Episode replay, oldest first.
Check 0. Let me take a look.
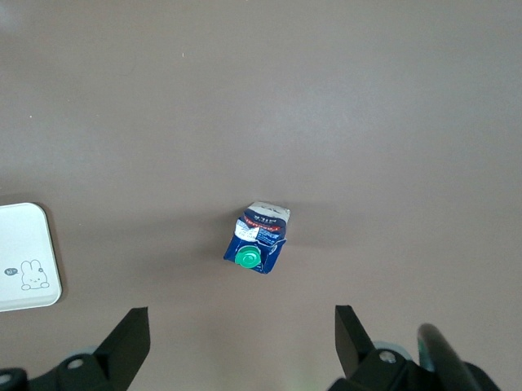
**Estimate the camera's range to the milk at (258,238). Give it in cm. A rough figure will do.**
43 cm

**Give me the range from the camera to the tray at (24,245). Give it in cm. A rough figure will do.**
65 cm

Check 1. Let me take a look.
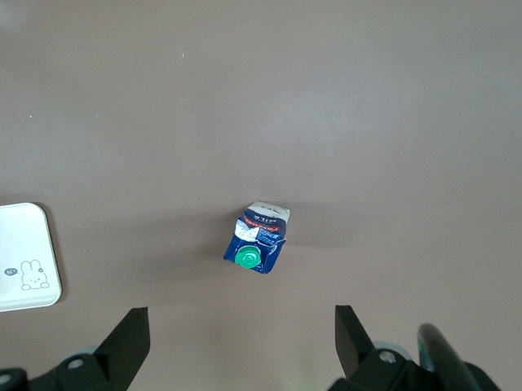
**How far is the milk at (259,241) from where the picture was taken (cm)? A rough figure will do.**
43 cm

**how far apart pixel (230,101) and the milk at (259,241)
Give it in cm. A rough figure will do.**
30 cm

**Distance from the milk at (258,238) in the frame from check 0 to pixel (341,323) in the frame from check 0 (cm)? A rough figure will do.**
29 cm

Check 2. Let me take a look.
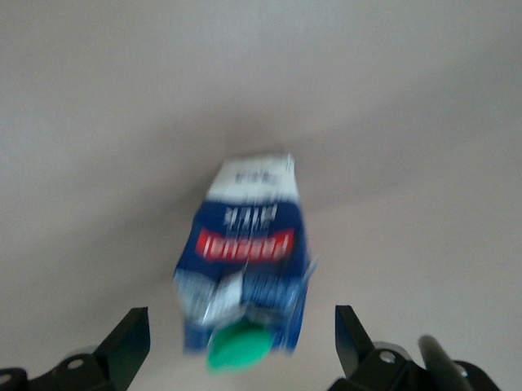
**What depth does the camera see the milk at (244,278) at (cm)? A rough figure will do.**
15 cm

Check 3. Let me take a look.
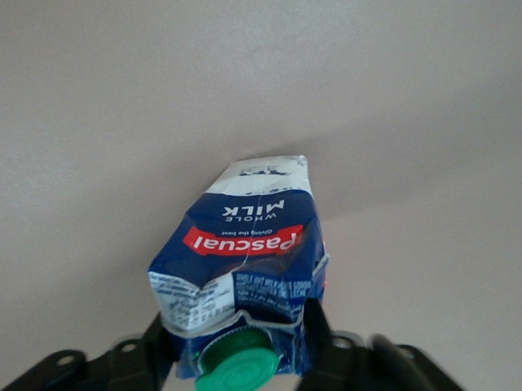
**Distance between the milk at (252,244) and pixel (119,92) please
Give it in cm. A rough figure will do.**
22 cm

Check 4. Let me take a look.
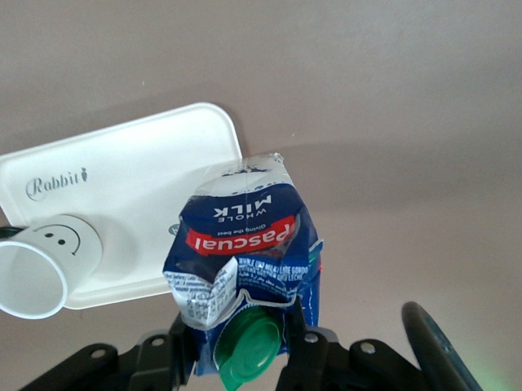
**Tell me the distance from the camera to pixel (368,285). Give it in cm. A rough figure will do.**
42 cm

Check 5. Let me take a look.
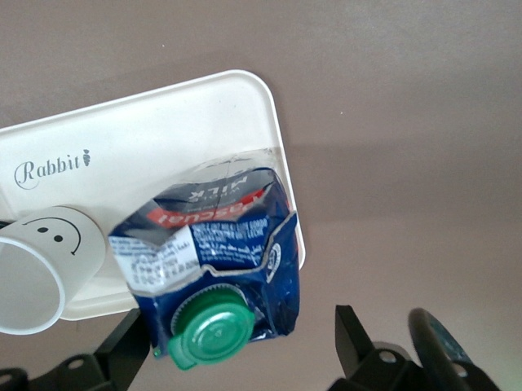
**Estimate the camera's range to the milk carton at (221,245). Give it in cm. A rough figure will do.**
12 cm

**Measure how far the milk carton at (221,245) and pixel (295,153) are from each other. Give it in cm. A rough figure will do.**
20 cm

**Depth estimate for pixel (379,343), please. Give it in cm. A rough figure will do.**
38 cm

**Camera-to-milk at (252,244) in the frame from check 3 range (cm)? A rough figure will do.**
14 cm

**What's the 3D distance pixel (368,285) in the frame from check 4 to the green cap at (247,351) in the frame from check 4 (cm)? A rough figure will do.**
32 cm

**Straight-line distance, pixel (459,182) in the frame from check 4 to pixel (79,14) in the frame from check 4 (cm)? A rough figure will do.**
46 cm

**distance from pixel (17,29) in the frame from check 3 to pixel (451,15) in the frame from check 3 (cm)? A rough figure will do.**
37 cm

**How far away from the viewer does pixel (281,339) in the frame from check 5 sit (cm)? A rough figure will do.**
39 cm

